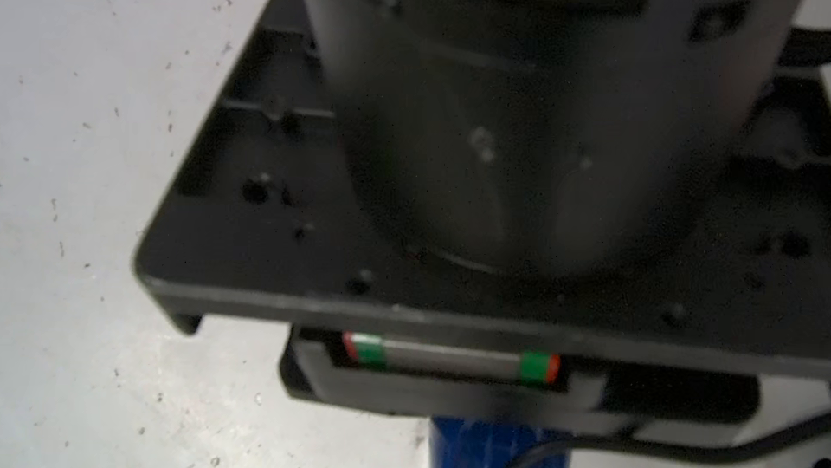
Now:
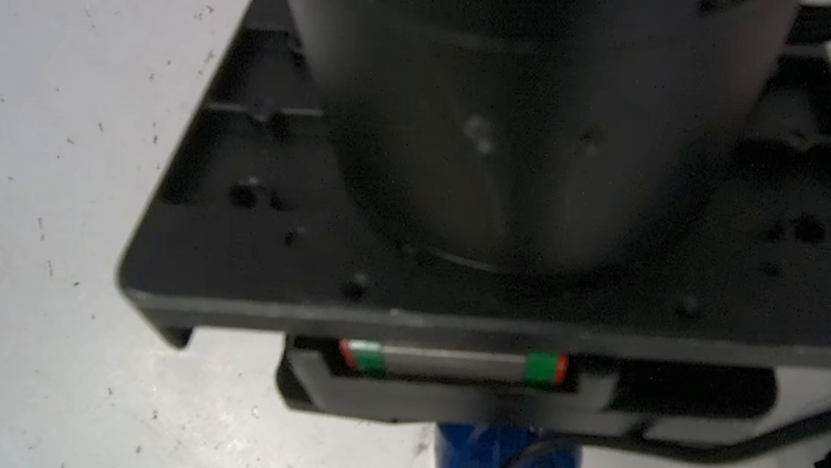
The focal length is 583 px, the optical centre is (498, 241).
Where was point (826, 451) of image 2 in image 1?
[814, 460]
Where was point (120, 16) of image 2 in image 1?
[140, 5]
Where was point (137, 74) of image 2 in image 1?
[154, 62]
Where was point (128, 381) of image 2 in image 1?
[134, 364]
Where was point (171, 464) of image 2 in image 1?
[174, 446]
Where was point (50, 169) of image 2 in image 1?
[65, 152]
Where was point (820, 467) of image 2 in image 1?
out of view
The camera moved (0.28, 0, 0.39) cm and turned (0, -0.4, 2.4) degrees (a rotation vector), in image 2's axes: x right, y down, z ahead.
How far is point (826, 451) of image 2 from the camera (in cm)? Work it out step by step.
In image 1: (814, 460)
Lens distortion: small, but non-square pixels can throw off triangulation
Depth by eye ≈ 15.4 cm
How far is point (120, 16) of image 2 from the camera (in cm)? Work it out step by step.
In image 1: (140, 5)
Lens distortion: small, but non-square pixels can throw off triangulation
Depth by eye ≈ 18.2 cm
